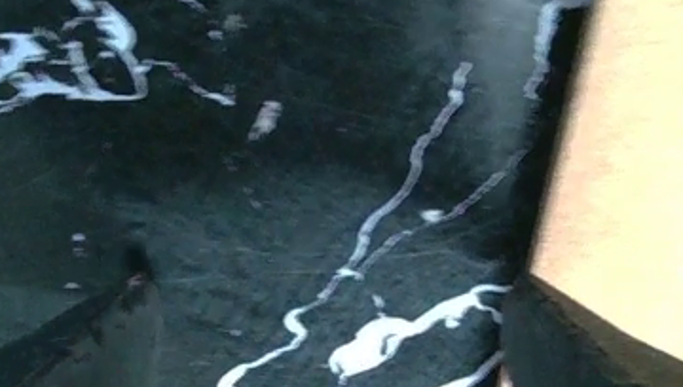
Q: What's the depth of the spot at pixel x=638, y=213 in this frame? Measure in millimetres.
A: The estimated depth of the spot at pixel x=638, y=213 from the camera is 147 mm.
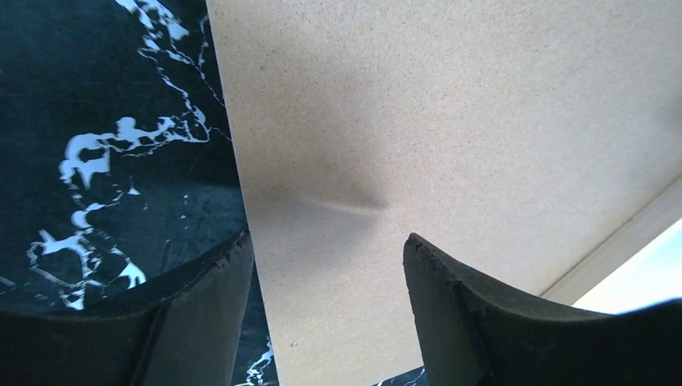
Q: What's the depth of the spot at pixel x=351, y=276 in this frame? Measure in millimetres.
A: The estimated depth of the spot at pixel x=351, y=276 from the camera is 205 mm.
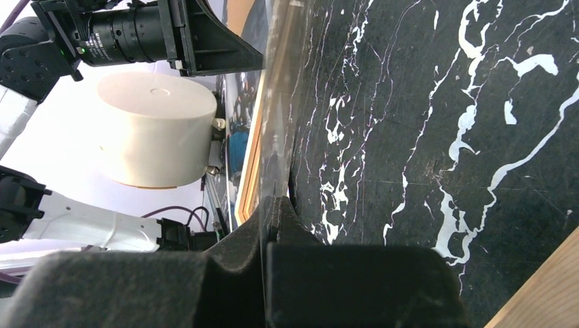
Q: What's the depth of the spot at pixel x=507, y=231 in this frame? Measure in millimetres.
A: The estimated depth of the spot at pixel x=507, y=231 from the camera is 129 mm.
